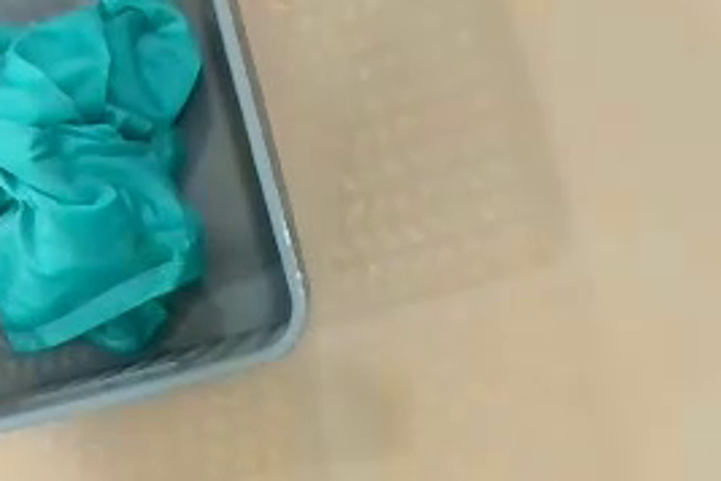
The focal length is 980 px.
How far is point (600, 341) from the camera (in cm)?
50.8
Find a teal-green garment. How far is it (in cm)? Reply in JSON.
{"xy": [44, 168], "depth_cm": 40.4}
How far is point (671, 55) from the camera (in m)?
0.502
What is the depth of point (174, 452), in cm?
52.6
